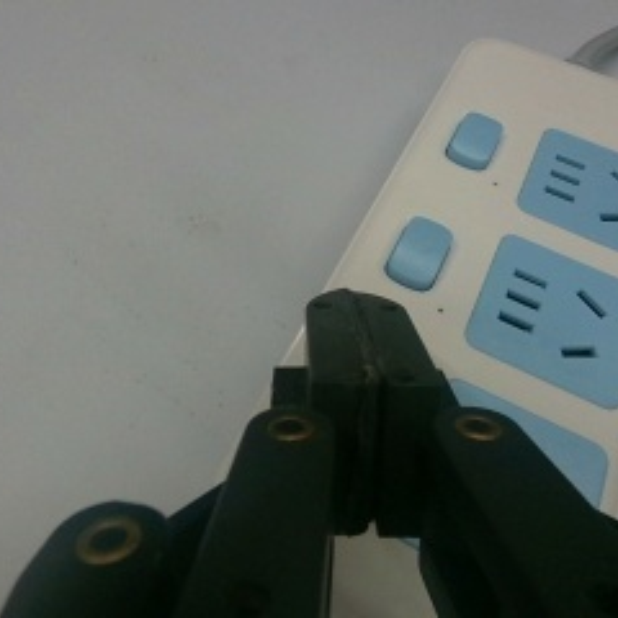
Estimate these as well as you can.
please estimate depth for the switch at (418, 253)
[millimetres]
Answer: ~125 mm
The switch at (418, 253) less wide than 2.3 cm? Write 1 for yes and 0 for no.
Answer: 1
